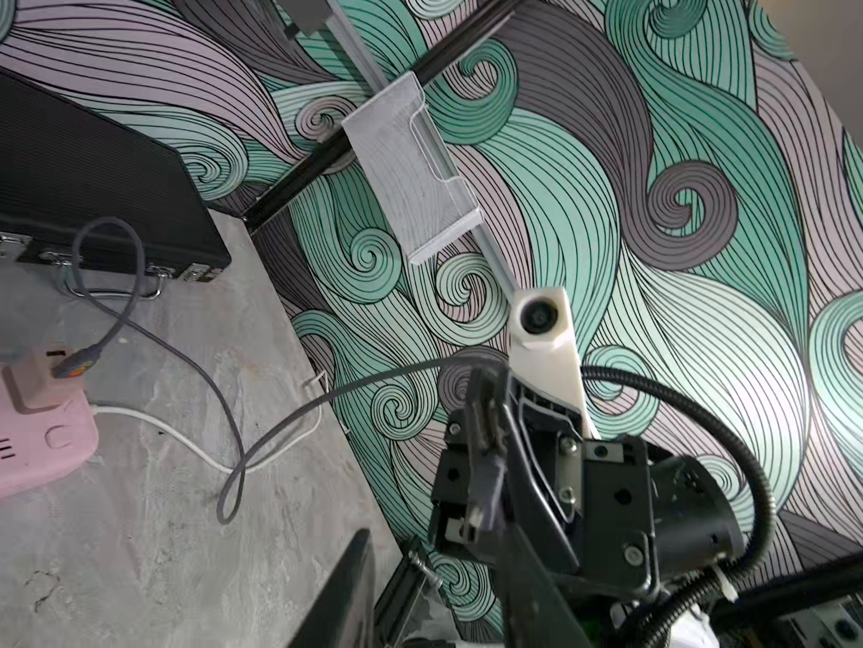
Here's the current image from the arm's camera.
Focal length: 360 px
Query: If the camera pans left, does the plug at x=39, y=390 leave the frame earlier or later than whatever is at the centre right now?
a) later b) earlier
Result: a)
Query: If this photo were printed on thin paper and viewed from the printed side, on which side would the plug at x=39, y=390 be: right or left?
a) left b) right
Result: a)
Query: Were the pink power strip at x=32, y=451 dragged directly toward the gripper, would it drift left or right in this view?
a) left b) right
Result: b)
Query: Which gripper side, left or right, should face away from the pink power strip at x=32, y=451 for a sideways push, as the camera sees it?
a) right b) left
Result: a)
